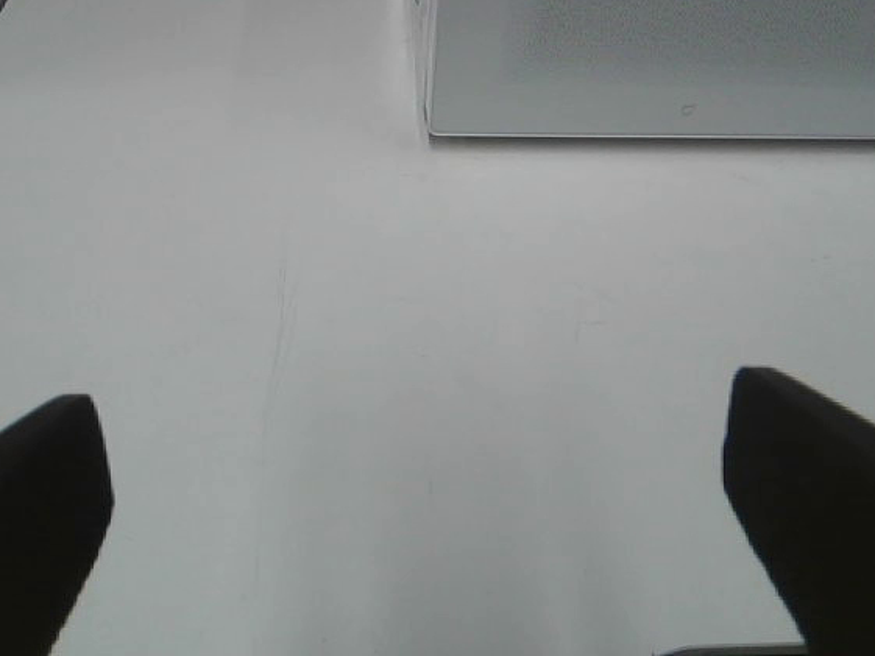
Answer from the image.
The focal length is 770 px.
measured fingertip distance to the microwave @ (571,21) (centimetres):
40
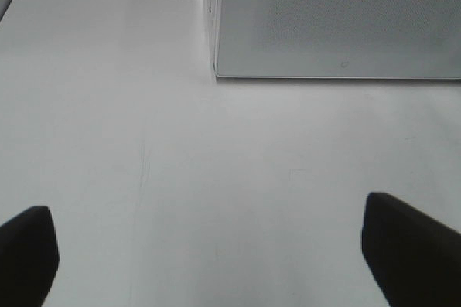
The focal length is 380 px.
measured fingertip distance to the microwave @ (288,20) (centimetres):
40
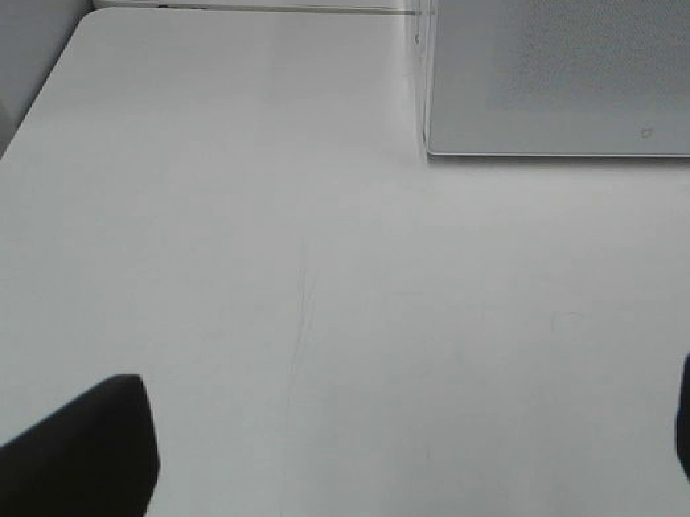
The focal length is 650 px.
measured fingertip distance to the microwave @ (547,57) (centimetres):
40
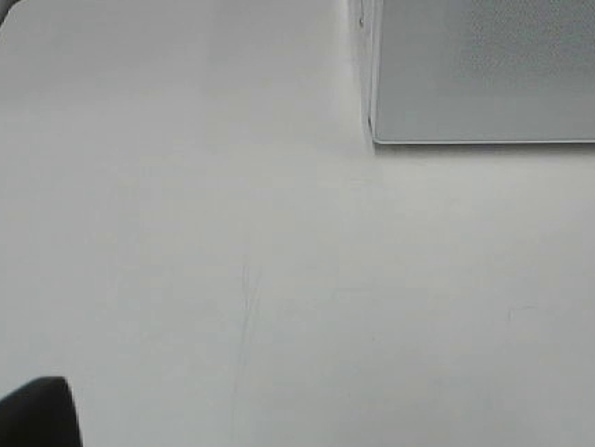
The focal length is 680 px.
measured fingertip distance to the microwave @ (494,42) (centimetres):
40
